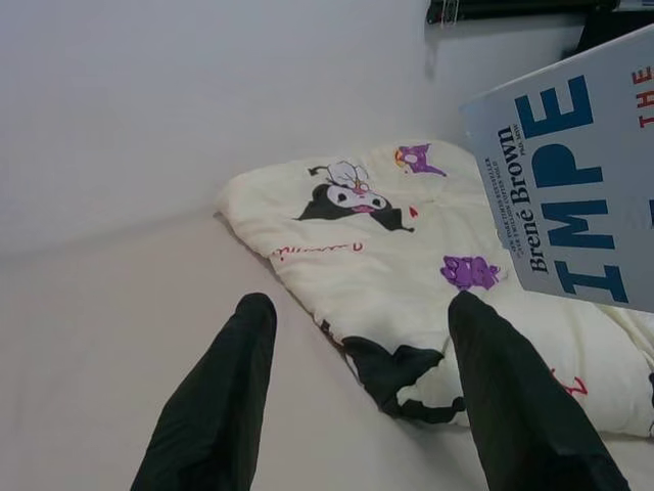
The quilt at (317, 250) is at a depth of 0.67 m.
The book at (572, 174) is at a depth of 0.22 m.
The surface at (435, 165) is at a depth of 0.94 m.
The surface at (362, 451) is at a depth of 0.45 m.
